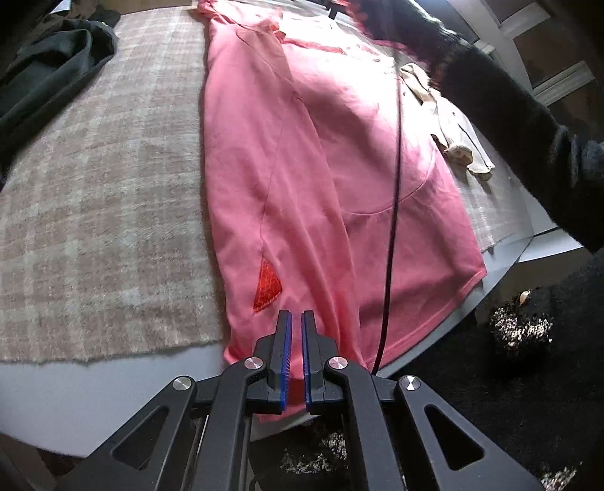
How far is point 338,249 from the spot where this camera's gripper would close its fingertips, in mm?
59

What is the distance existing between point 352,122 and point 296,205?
133 millimetres

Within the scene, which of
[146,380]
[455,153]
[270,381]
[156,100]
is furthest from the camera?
[455,153]

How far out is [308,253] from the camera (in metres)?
0.15

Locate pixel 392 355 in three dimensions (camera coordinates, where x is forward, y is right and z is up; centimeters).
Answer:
(17.9, 8.1, -8.7)

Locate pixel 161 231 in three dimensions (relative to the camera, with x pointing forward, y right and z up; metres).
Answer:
(0.141, -0.095, 0.017)

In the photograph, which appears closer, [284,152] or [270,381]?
[270,381]

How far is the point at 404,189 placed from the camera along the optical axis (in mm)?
221

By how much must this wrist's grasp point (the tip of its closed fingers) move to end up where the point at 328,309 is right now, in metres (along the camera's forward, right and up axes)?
(0.018, 0.019, -0.001)

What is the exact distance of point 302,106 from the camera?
19.2 centimetres

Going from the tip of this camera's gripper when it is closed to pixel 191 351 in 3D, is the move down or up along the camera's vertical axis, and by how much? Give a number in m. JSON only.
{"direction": "down", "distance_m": 0.028}

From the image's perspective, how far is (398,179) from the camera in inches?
8.66

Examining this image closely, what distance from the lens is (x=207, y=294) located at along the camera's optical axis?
14.5cm

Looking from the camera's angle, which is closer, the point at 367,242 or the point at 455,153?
the point at 367,242

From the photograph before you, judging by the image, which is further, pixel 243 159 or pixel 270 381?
pixel 243 159

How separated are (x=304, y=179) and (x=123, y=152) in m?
0.15

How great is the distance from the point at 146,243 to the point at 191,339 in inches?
2.85

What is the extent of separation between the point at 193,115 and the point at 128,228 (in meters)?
0.12

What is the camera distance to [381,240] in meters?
0.20

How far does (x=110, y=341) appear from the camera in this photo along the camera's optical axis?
109 mm

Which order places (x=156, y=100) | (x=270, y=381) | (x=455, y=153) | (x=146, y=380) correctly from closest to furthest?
(x=270, y=381), (x=146, y=380), (x=156, y=100), (x=455, y=153)

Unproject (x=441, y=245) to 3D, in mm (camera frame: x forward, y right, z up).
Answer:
(227, 159, 11)

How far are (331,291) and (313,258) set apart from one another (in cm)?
2.6

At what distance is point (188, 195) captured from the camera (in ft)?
0.50

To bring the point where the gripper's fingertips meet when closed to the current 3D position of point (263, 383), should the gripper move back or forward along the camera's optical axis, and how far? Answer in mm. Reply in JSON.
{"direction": "back", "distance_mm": 57}

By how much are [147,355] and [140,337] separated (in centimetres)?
1.3

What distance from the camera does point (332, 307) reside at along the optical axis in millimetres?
150
